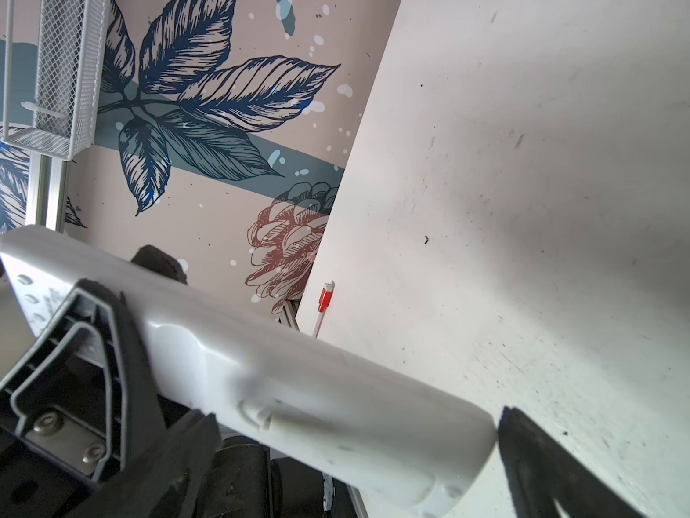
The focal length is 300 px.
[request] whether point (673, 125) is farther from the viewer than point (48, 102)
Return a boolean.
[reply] false
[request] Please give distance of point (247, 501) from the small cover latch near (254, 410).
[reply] 0.240 m
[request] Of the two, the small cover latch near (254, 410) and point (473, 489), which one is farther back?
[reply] point (473, 489)
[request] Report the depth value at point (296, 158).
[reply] 0.509 m
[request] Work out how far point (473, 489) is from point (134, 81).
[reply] 0.558 m
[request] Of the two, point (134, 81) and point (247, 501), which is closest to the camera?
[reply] point (247, 501)
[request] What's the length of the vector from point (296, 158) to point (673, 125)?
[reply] 0.454 m
